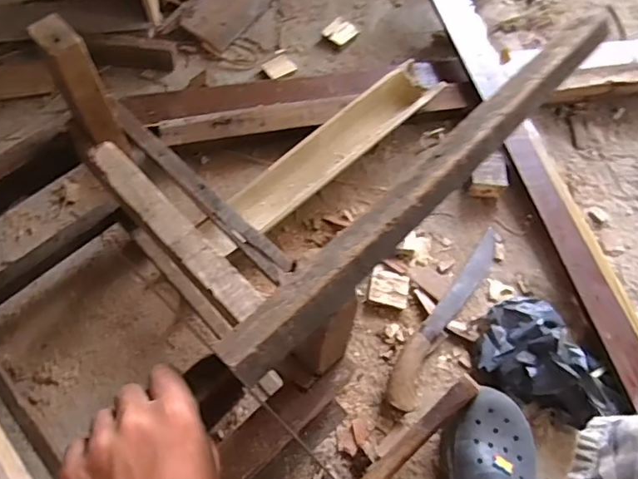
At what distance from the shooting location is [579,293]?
0.859m

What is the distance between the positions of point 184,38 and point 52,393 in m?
0.757

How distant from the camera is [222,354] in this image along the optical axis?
0.348m

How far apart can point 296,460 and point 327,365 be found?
0.732ft

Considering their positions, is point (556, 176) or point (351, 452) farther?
point (556, 176)

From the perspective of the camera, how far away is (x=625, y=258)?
95.1cm

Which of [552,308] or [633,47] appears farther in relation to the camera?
[633,47]

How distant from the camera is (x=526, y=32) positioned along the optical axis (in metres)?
1.168

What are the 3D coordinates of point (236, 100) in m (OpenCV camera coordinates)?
(-0.164, -0.275, 1.027)

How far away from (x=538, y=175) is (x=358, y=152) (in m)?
0.311

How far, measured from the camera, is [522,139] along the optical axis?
945 millimetres

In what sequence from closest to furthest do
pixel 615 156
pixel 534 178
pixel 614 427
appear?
pixel 614 427 < pixel 534 178 < pixel 615 156

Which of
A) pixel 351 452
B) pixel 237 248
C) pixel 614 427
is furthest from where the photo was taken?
pixel 237 248

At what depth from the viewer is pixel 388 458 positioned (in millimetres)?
715

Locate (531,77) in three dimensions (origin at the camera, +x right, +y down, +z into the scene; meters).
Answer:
(0.185, -0.141, 0.468)

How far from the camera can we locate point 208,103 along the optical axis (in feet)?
3.367

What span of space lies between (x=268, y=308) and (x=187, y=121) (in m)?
0.681

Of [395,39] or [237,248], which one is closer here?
[237,248]

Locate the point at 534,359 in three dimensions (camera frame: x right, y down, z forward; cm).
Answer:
(30.3, 17.0, 76.1)

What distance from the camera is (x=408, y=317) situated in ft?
2.739

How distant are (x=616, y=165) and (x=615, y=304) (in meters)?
0.331

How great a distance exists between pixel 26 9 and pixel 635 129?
1.339 m

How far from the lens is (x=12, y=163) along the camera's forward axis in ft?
2.083
